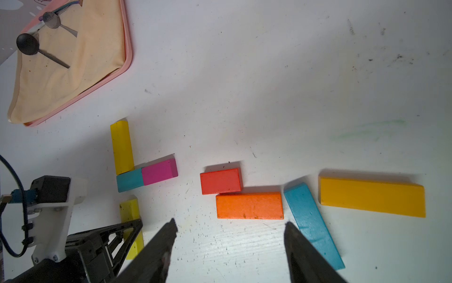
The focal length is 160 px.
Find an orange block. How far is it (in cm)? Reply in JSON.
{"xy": [249, 205], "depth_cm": 21.1}
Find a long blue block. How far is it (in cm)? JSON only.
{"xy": [313, 223], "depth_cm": 18.8}
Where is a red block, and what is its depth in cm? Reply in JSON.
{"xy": [220, 181], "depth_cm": 22.5}
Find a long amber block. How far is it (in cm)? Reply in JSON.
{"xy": [371, 197], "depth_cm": 17.0}
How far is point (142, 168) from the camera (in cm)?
27.0
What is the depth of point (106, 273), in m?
0.189
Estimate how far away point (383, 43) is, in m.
0.188
